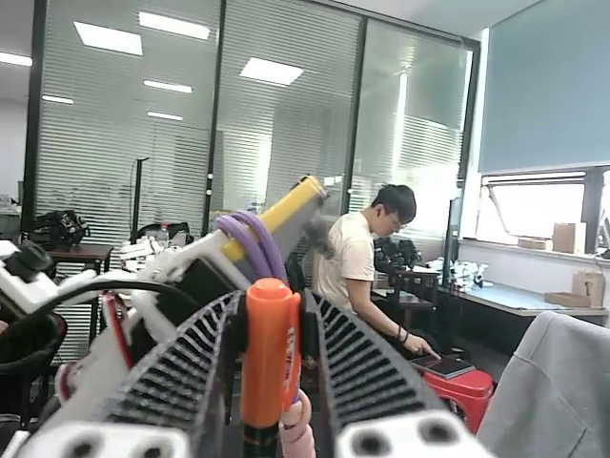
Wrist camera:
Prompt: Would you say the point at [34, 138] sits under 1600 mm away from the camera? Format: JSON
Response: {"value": false}

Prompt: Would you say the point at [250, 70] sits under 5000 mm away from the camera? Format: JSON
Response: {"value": true}

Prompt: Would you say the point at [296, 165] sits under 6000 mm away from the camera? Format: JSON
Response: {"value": true}

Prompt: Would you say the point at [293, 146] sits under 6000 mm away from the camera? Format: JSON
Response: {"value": true}

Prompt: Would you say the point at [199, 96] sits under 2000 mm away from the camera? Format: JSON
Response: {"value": false}

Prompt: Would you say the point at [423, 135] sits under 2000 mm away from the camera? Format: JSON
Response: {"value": false}

